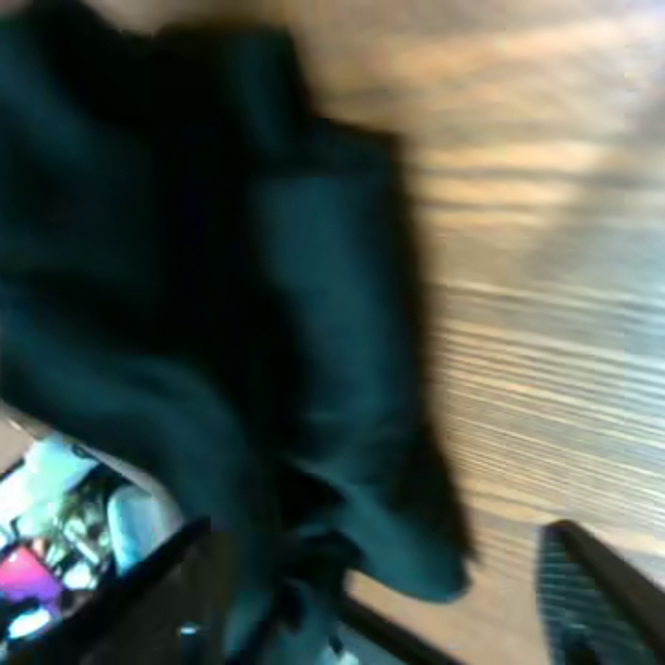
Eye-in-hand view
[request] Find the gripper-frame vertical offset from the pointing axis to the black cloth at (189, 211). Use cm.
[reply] It's 3.4 cm up.
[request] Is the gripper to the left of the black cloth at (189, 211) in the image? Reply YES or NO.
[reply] NO.
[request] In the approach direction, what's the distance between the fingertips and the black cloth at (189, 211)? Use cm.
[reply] 8.4 cm in the pointing direction.
